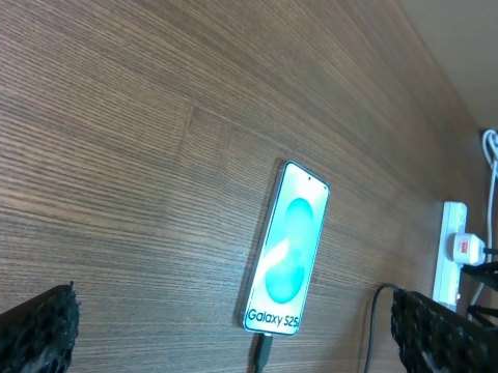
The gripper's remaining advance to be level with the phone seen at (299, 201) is 0.20 metres.
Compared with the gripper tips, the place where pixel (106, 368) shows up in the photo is lower.
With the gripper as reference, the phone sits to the right.
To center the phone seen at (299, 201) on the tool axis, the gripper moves 0.05 metres to the right and 0.07 metres down.
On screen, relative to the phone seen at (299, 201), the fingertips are lower.
